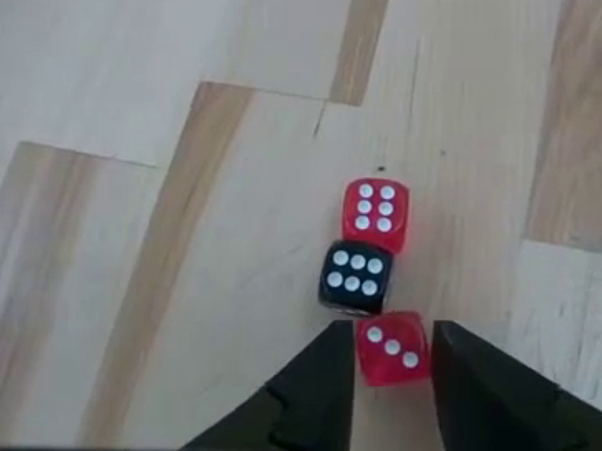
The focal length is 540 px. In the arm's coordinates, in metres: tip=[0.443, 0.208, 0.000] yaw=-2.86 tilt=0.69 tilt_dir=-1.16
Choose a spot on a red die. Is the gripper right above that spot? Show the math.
Red die: at (375, 211)
Where the gripper would land: (399, 343)
Offset right in the image ≈ -0.005 m
Offset up in the image ≈ 0.026 m
Image right, in the arm's axes = (cos(yaw), sin(yaw)) = (cos(-2.86), sin(-2.86)) = (-0.961, -0.278)
Image up, in the arm's axes = (-sin(yaw), cos(yaw)) = (0.278, -0.961)
Move = offset right × image right + offset up × image up = -0.005 × (-0.961, -0.278) + 0.026 × (0.278, -0.961) = (0.012, -0.024) m
New position = tip + move = (0.443, 0.208) + (0.012, -0.024) = (0.455, 0.184) m
Distance to move = √(0.012² + (-0.024)²) = 0.027 m
Lined up (within 0.02 m)? 0.027 ≥ 0.02, so no
